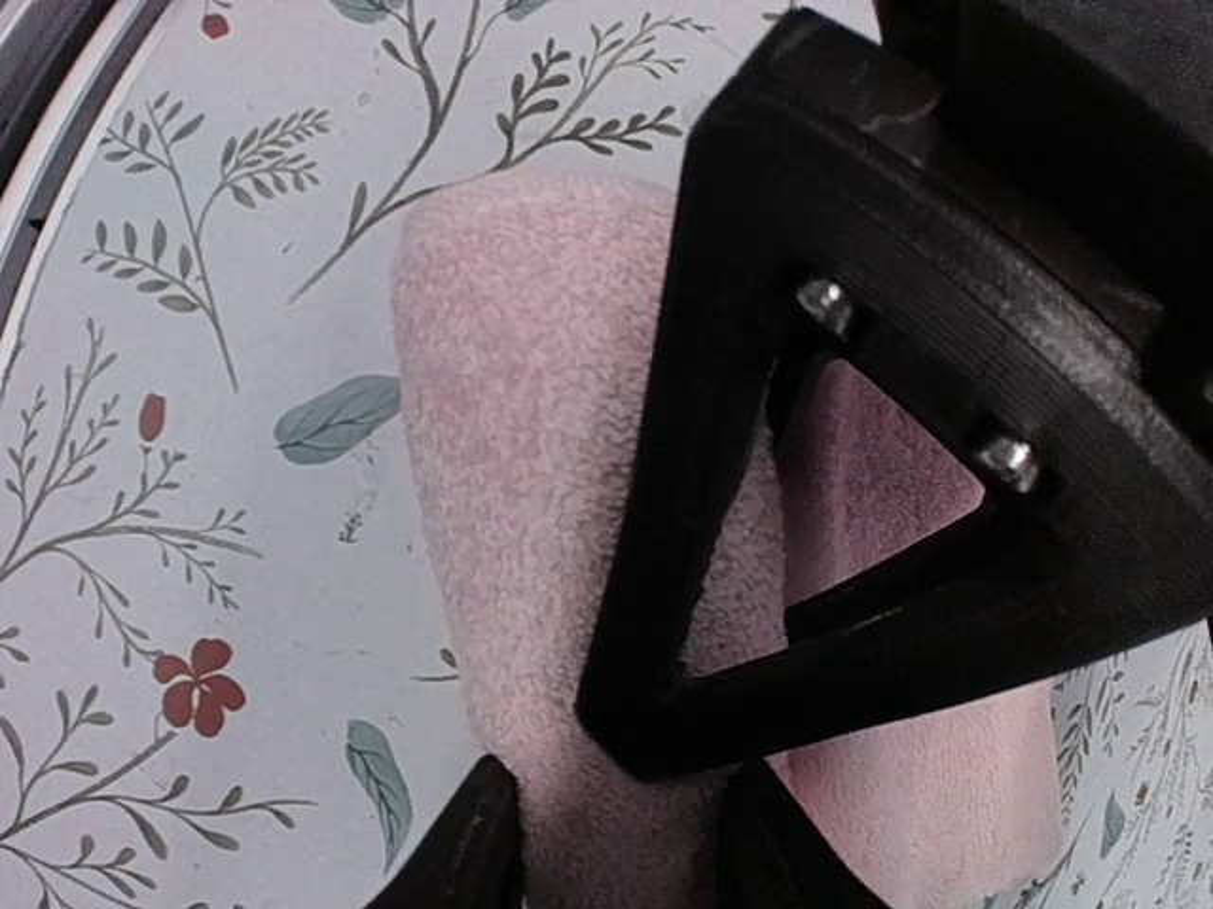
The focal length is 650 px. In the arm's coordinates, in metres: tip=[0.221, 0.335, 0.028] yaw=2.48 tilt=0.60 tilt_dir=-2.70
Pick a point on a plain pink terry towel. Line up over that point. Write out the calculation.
Plain pink terry towel: pixel (527, 288)
Going straight down, the gripper lands at: (618, 779)
Gap right in the image ~ -0.013 m
Gap up in the image ~ 0.077 m
Image right, in the arm's axes = (cos(yaw), sin(yaw)) = (cos(2.48), sin(2.48)) = (-0.789, 0.614)
Image up, in the arm's axes = (-sin(yaw), cos(yaw)) = (-0.614, -0.789)
Move = gap right * image right + gap up * image up = -0.013 * (-0.789, 0.614) + 0.077 * (-0.614, -0.789) = (-0.037, -0.069) m
New position = tip + move = (0.221, 0.335) + (-0.037, -0.069) = (0.184, 0.266) m
Length of the move = sqrt((-0.037)**2 + (-0.069)**2) = 0.078 m
Already lined up (within 0.02 m)? 0.078 >= 0.02, so no
